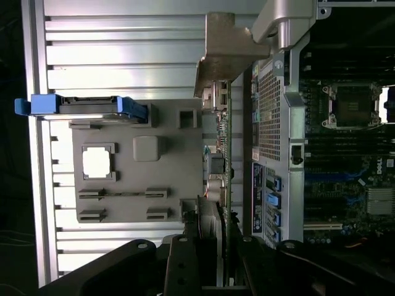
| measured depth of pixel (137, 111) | 0.31 m. |
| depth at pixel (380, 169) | 0.40 m. |
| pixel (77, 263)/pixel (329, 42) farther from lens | Pixel (77, 263). |
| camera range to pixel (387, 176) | 0.40 m. |
